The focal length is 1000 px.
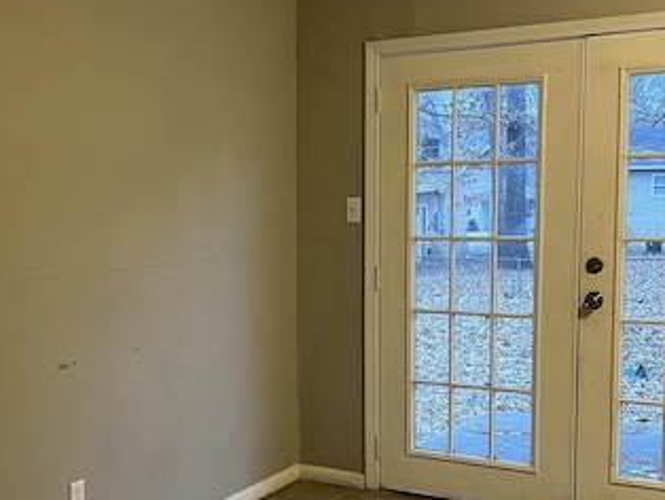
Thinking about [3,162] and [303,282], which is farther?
[303,282]

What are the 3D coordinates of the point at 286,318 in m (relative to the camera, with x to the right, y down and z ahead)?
(-0.21, 0.32, 4.59)

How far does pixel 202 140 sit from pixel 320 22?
3.03 ft

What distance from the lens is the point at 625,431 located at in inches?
158

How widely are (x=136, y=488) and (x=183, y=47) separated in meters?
1.70

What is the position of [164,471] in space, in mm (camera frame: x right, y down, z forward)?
(-657, 863, 3804)

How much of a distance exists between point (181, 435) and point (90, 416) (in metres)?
0.56

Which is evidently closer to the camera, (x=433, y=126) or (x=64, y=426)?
(x=64, y=426)

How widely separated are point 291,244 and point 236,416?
857mm

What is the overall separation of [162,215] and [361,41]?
4.23ft

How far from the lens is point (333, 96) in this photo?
4.53 meters

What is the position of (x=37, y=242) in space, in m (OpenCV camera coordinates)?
(-0.96, -0.02, 3.18)

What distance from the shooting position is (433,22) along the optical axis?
4.28 metres

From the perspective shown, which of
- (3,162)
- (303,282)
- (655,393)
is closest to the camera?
(3,162)

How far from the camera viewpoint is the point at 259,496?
4375mm

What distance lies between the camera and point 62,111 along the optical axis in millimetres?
3286

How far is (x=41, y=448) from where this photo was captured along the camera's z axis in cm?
322

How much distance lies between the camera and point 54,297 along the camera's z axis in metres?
3.25

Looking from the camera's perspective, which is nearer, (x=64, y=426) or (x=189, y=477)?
(x=64, y=426)

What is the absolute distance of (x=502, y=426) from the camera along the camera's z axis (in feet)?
14.0

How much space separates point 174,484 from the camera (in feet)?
12.7

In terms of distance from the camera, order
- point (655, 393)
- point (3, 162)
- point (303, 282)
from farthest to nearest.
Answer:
point (303, 282), point (655, 393), point (3, 162)

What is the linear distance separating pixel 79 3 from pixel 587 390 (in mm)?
2442
